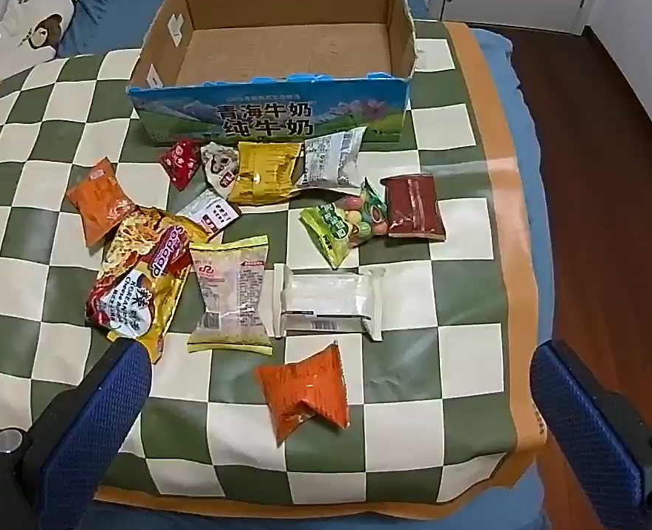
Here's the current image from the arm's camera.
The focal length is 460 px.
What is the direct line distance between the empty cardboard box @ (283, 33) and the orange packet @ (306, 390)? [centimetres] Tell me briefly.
Somewhere around 53.1 centimeters.
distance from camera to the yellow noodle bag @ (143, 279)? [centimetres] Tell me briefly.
Roughly 48.7 centimeters from the viewpoint.
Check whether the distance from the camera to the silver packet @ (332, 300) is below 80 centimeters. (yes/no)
Yes.
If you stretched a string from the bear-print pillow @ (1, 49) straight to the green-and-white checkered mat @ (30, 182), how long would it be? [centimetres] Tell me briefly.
Looks like 101.9 centimeters.
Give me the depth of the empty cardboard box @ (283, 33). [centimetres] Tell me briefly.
Maybe 64.7 centimeters.
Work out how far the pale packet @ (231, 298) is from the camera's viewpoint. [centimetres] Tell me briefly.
48.6 centimeters, roughly.
